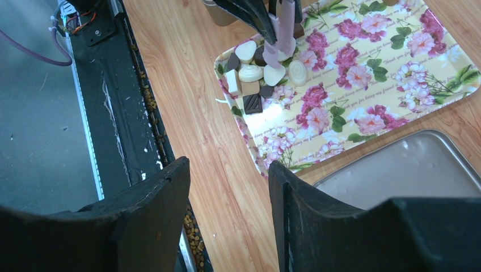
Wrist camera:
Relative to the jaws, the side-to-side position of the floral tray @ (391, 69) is eight inches to the right.
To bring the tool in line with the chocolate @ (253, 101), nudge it right.
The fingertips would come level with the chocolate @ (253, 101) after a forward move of seven inches.
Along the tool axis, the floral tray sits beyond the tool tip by eight inches.
